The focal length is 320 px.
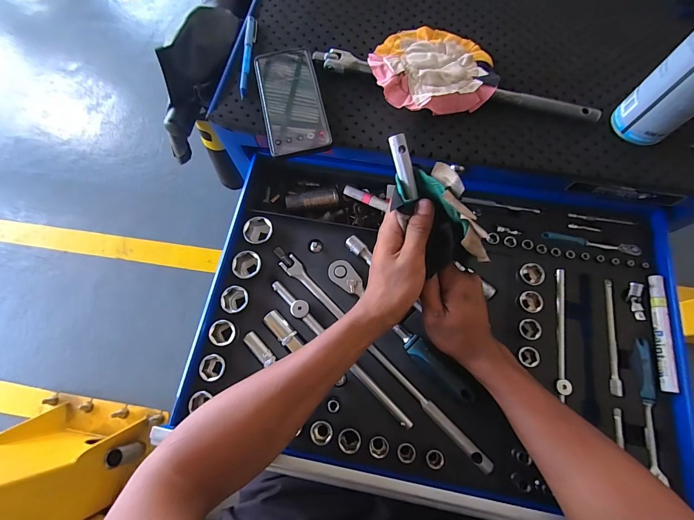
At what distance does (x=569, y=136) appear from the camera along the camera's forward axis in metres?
0.383

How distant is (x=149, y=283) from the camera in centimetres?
132.9

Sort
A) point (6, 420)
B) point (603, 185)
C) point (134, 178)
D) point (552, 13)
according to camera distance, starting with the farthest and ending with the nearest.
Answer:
point (134, 178) → point (6, 420) → point (552, 13) → point (603, 185)

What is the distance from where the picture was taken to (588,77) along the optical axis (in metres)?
0.410

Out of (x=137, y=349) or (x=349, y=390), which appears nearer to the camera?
(x=349, y=390)

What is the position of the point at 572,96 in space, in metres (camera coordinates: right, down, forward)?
(0.281, -0.204, 0.401)

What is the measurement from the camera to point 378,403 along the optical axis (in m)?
0.382

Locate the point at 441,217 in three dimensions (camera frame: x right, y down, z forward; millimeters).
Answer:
(97, -44, 330)

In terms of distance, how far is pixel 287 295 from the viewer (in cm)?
42.9

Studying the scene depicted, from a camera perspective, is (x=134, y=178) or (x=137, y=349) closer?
(x=137, y=349)

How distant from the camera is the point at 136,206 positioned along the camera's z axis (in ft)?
4.913

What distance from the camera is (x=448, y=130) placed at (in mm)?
398

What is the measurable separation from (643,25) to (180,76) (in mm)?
620

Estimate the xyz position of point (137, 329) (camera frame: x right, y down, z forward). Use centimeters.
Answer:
(-84.2, 27.9, 129.4)

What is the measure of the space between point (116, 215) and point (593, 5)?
1.748 m

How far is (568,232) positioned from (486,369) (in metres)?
0.235

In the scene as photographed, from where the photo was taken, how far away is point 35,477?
802 mm

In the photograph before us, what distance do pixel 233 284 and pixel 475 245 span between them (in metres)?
0.302

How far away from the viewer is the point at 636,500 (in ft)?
0.896

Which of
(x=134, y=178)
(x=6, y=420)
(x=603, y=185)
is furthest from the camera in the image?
(x=134, y=178)

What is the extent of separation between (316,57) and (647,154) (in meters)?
0.418

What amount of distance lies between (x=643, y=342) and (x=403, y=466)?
0.330 meters

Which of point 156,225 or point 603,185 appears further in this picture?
point 156,225
